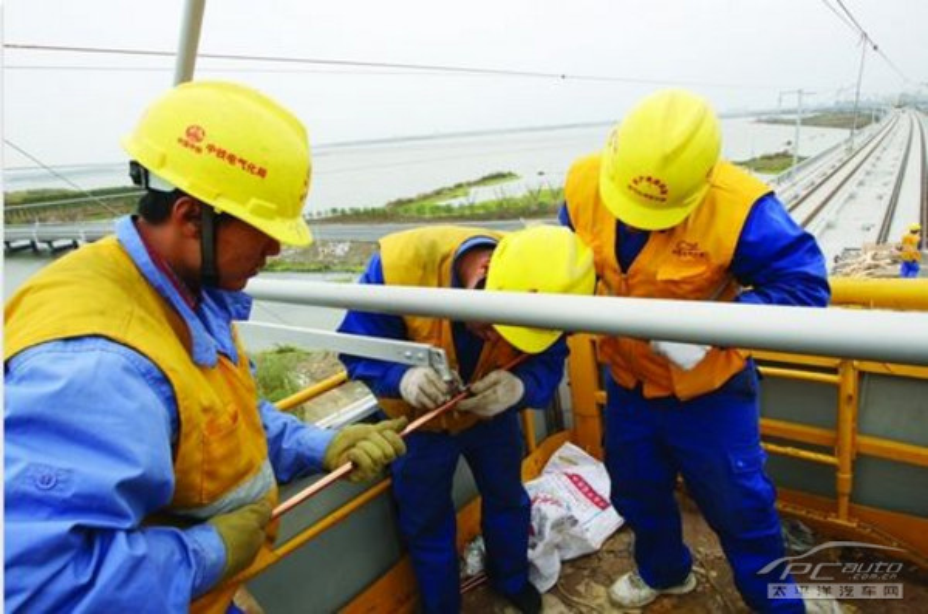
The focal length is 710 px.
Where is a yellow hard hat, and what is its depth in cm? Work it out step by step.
Position in the image: (229, 153)
Edges: (149, 107), (305, 200)
Apparent size = sqrt((305 - 149)**2 + (200 - 107)**2) = 182 px
True size ~ 28.5 cm
Distance from the camera = focal length * true size / apparent size = 710 * 28.5 / 182 = 111.2 cm
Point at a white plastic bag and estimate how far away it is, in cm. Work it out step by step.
Position in the image: (568, 512)
Edges: (543, 591), (585, 452)
Apparent size = sqrt((585 - 543)**2 + (591 - 452)**2) = 145 px
True size ~ 45.7 cm
Distance from the camera = focal length * true size / apparent size = 710 * 45.7 / 145 = 223.8 cm
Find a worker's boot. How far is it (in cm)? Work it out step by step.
Position in the image: (642, 591)
Edges: (610, 593), (695, 585)
Apparent size = sqrt((695 - 610)**2 + (593 - 585)**2) = 85 px
True size ~ 23.8 cm
Distance from the camera = focal length * true size / apparent size = 710 * 23.8 / 85 = 198.8 cm
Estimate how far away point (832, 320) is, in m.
0.793
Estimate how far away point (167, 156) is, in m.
1.103
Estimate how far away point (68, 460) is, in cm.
92.9
